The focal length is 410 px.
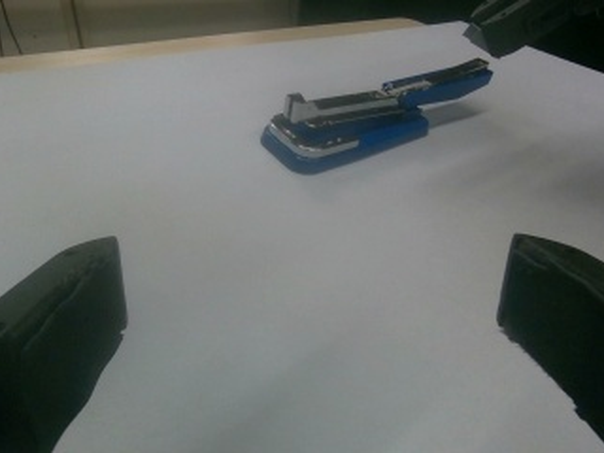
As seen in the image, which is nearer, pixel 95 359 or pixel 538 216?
pixel 95 359

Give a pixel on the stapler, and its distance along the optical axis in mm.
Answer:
(370, 117), 300 mm

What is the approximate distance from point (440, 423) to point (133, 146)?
0.776ft

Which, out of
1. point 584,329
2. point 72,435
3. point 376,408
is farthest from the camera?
point 376,408

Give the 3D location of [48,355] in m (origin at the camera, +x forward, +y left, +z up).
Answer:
(0.062, 0.041, -0.021)

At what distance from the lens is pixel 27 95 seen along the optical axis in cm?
29.8

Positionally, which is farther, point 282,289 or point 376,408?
point 282,289

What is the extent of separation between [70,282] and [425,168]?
26.6cm

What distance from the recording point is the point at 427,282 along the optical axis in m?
0.213

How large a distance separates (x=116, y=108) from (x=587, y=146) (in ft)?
1.266

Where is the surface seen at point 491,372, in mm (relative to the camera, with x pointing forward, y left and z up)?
(180, -80, -62)

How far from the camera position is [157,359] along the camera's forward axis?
158 millimetres

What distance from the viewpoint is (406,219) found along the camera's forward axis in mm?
249

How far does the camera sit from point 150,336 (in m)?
0.165

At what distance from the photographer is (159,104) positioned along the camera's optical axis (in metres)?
0.313

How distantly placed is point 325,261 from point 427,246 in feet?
0.202

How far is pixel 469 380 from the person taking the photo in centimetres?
17.5

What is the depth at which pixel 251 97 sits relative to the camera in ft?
1.137
